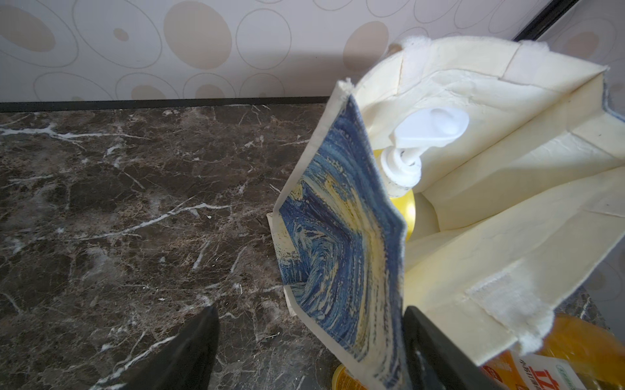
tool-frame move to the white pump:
right by 71 mm, up by 64 mm, forward by 64 mm
